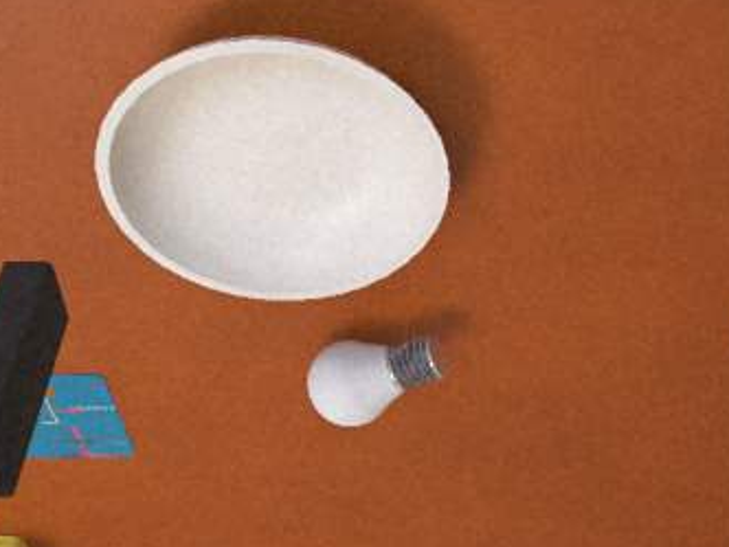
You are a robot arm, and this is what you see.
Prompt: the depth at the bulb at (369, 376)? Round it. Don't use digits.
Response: twenty-seven centimetres

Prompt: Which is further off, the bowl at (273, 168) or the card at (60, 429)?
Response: the card

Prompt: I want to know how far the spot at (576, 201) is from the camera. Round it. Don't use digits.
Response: twenty-four centimetres

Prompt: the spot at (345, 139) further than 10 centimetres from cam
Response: yes

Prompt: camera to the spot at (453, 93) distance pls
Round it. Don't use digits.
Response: twenty-one centimetres

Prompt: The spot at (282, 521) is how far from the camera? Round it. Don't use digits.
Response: thirty-eight centimetres

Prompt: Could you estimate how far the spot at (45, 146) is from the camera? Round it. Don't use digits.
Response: twenty-three centimetres

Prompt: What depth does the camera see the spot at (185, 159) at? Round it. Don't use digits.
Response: twenty-two centimetres

